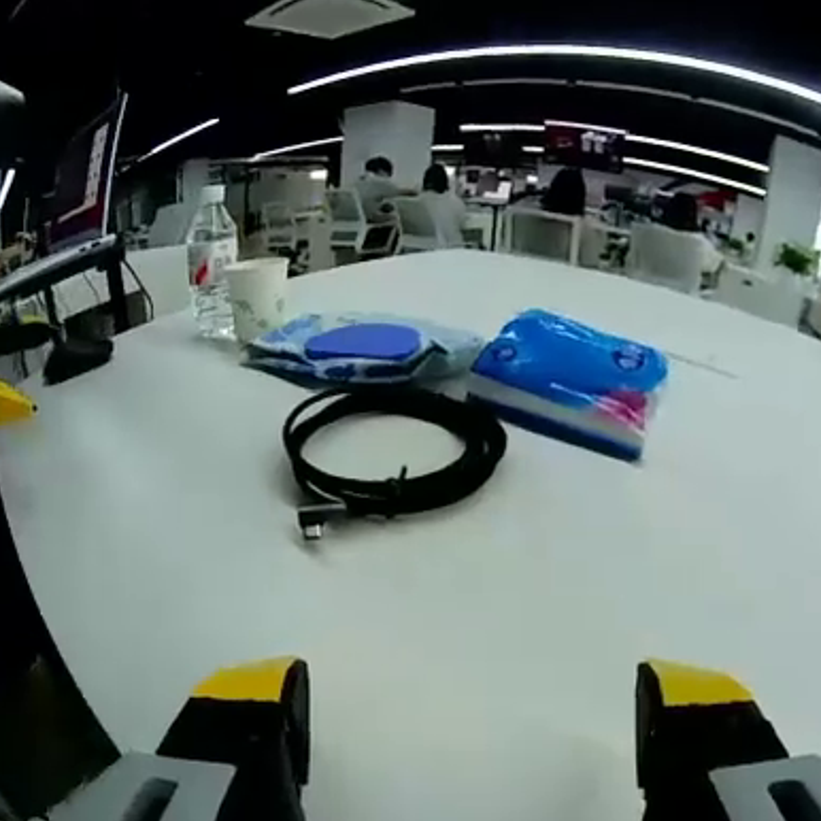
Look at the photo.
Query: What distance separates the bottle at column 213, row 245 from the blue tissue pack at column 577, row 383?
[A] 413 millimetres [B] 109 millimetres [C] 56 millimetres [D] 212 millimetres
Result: A
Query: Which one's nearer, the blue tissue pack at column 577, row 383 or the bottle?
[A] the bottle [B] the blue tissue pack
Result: B
